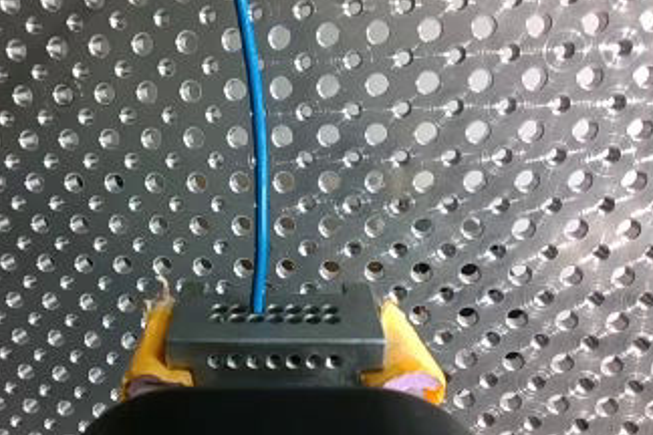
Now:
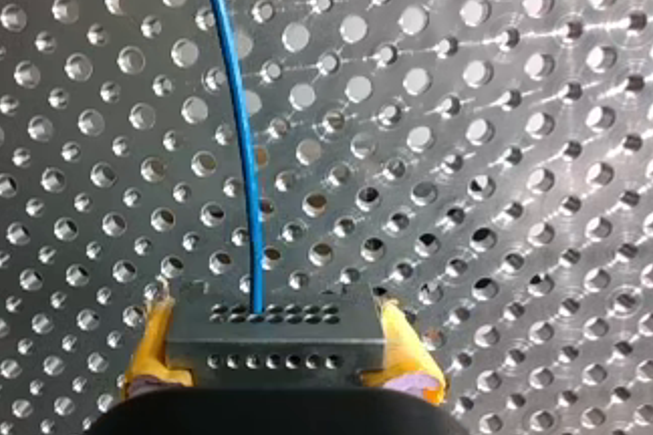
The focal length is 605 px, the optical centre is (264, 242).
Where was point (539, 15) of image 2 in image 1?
[528, 141]
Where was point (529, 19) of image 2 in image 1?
[520, 143]
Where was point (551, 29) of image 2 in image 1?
[538, 153]
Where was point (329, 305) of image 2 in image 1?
on the gripper
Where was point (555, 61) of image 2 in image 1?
[539, 179]
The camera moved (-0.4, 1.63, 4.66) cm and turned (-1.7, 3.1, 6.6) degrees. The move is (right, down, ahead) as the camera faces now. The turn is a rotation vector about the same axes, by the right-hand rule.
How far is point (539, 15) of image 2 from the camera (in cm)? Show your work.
In image 1: (528, 141)
Lens distortion: small
Without the rotation = (528, 141) rotated by (1.7, -3.1, -6.6) degrees = (477, 97)
Disparity in y = 97 − 15 = 82 px
Pixels from centre = 97 − 242 = -145 px
Depth = (focal length × move down − pixels from centre × move ahead) / disparity = (605 × 1.63 − (-145) × 4.66) / 82 = (986.15 − (-675.7)) / 82 = 1661.85 / 82 = 20.3 cm
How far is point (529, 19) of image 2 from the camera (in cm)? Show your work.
In image 1: (520, 143)
Lens distortion: small
Without the rotation = (520, 143) rotated by (1.7, -3.1, -6.6) degrees = (470, 100)
Disparity in y = 100 − 19 = 81 px
Pixels from centre = 100 − 242 = -142 px
Depth = (focal length × move down − pixels from centre × move ahead) / disparity = (605 × 1.63 − (-142) × 4.66) / 81 = (986.15 − (-661.72)) / 81 = 1647.87 / 81 = 20.3 cm
